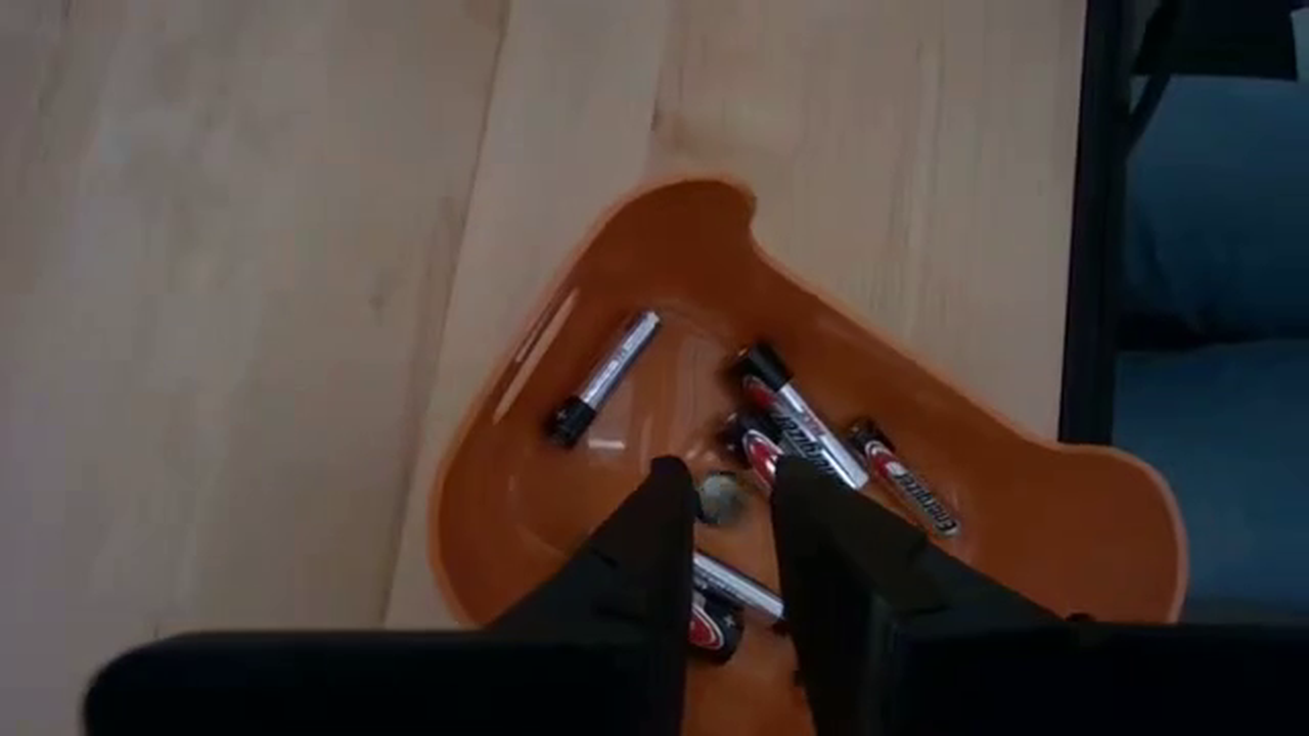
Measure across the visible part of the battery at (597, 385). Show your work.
True span ≈ 4.3 cm
Endpoints: (553, 441), (656, 313)
Apparent span = √((656 - 553)² + (441 - 313)²) = 164 px
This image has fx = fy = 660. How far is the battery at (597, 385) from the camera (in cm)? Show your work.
Distance = focal length × true span / apparent span = 660 × 4.3 / 164 = 17.3 cm
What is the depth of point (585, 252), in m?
0.126
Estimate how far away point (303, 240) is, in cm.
17.1
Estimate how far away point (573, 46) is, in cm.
19.3
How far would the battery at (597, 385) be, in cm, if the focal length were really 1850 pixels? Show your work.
Distance = focal length × true span / apparent span = 1850 × 4.3 / 164 = 48.5 cm
